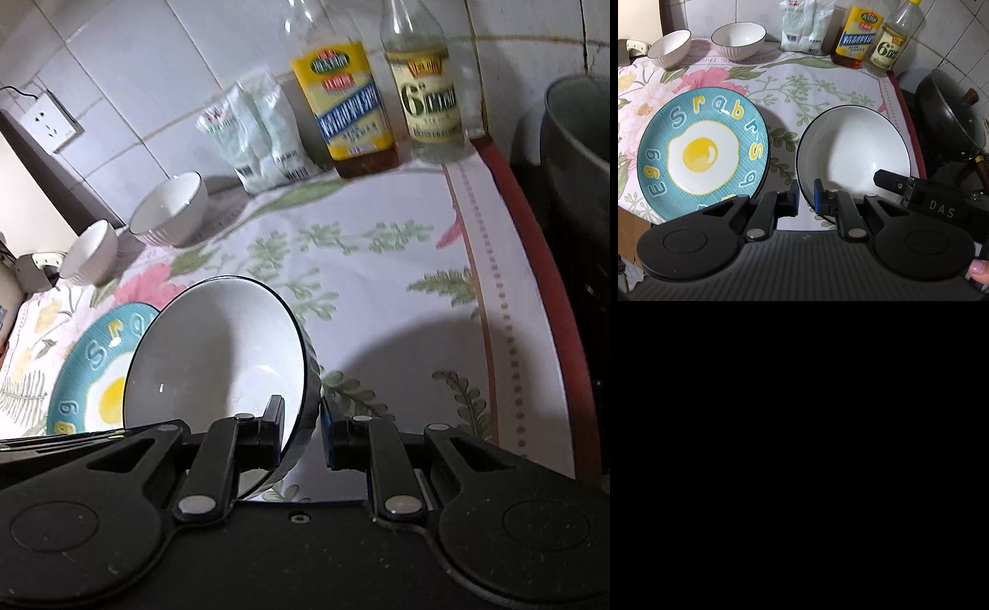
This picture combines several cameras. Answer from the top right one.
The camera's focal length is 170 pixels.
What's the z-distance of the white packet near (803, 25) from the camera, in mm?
318
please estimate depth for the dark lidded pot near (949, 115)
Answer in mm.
266
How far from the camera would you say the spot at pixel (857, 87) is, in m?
0.368
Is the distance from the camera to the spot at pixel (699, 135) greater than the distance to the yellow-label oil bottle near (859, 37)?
No
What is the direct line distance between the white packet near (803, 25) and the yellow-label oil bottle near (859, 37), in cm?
12.5
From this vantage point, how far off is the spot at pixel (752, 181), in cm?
19.1
